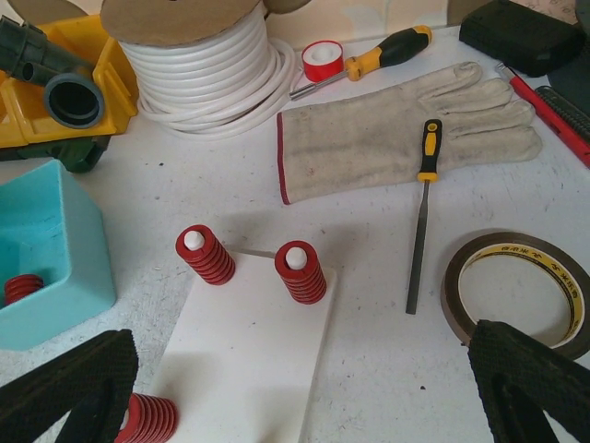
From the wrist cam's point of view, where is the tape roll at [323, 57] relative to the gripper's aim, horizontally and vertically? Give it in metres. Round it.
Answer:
Right: 0.03 meters, up: 0.05 meters
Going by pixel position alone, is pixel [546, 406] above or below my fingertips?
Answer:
Below
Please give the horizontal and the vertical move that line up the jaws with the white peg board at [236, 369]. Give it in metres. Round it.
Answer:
Left: 0.04 meters, down: 0.15 meters
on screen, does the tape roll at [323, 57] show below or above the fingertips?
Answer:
Above
